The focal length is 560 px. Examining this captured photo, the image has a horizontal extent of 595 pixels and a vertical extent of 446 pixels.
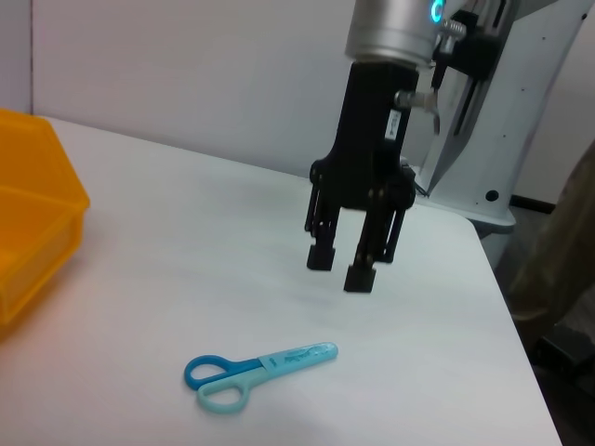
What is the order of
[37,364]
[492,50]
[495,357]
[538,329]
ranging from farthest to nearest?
[492,50] > [538,329] > [495,357] > [37,364]

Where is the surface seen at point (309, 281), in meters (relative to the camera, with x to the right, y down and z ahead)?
(0.017, 0.053, 0.533)

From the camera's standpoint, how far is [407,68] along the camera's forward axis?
38.3 cm

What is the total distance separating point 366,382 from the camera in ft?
1.398

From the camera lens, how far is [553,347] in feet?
5.066

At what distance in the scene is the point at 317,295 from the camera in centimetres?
51.4

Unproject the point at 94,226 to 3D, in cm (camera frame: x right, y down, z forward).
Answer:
(-18.9, 0.1, 54.5)

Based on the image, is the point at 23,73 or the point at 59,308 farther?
the point at 23,73

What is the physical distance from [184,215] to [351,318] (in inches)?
8.50

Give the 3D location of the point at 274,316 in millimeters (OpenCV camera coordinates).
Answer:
(-14, 76, 474)

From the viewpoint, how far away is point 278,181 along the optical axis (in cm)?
72.4

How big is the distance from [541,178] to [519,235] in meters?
0.403

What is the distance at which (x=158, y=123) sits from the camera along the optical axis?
75.4 cm

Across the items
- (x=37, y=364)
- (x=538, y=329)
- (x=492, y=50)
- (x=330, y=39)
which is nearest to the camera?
(x=37, y=364)

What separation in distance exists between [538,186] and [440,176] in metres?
1.036

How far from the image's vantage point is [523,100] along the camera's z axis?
1.846 meters

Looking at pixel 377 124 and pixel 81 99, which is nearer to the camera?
pixel 377 124

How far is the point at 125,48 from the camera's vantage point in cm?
71.4

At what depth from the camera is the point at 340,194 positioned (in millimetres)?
418

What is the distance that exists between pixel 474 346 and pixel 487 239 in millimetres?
1628

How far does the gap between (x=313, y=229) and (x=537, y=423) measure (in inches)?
8.69

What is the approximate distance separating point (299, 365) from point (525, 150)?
174.9cm

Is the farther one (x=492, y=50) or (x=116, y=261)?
(x=492, y=50)
